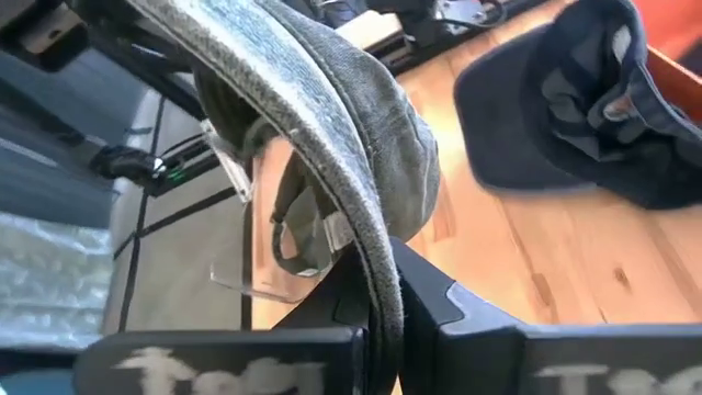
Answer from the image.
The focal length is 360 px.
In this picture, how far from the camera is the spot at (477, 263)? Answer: 40 cm
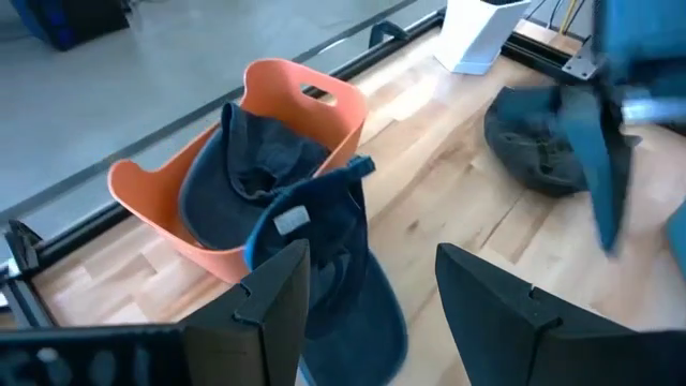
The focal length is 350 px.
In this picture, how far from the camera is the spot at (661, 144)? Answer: 66 cm
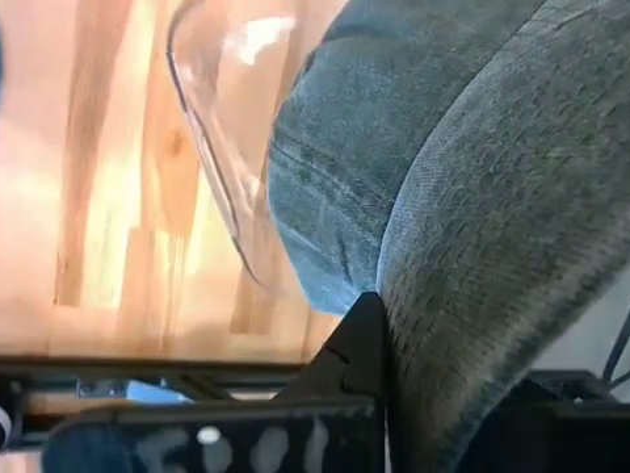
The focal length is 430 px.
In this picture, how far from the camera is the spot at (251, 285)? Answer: 39 cm
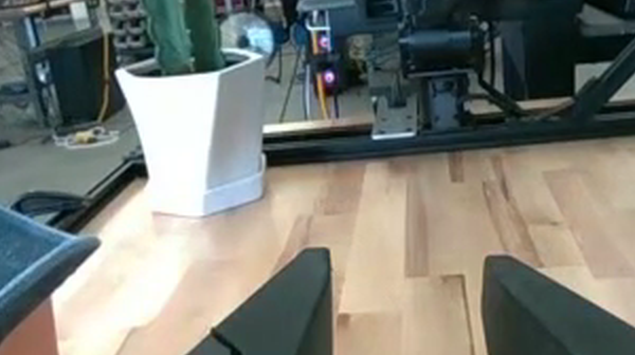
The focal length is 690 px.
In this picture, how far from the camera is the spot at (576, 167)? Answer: 76 cm
